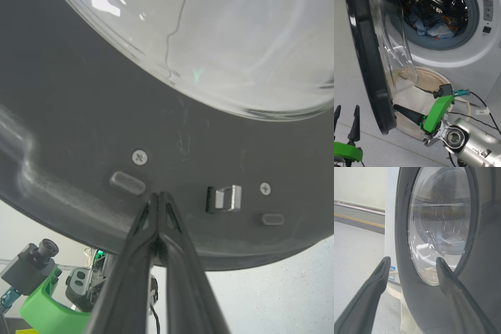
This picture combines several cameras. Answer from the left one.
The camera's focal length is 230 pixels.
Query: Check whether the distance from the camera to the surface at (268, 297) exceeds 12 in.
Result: yep
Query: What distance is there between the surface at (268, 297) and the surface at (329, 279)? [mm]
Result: 159 mm
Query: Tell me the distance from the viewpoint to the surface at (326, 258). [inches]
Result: 19.0 in
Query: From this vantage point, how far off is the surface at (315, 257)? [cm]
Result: 50.4 cm
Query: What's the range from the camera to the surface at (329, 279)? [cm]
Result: 46.5 cm
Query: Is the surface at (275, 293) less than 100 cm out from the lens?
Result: yep
